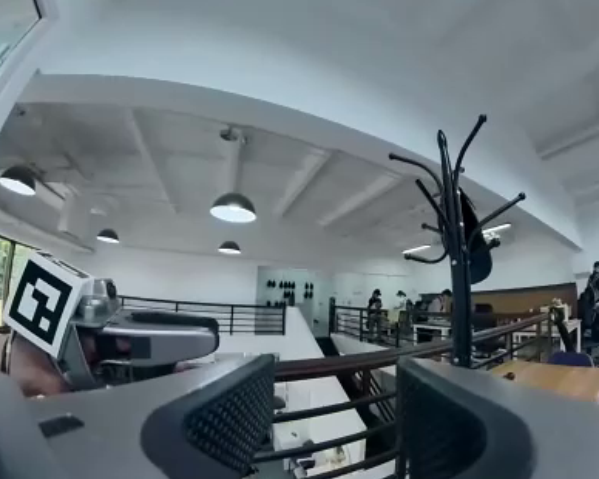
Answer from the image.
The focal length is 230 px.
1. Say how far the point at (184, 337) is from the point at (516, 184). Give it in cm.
301 centimetres or so.
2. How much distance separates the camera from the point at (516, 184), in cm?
Its depth is about 184 centimetres.
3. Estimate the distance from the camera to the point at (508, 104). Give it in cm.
I'd estimate 195 centimetres.
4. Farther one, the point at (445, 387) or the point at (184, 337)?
The point at (184, 337) is farther.
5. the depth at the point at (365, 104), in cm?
Somewhere near 129 centimetres.
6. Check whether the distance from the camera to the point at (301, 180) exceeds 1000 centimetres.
no
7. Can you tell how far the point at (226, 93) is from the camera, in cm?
Around 98 centimetres.
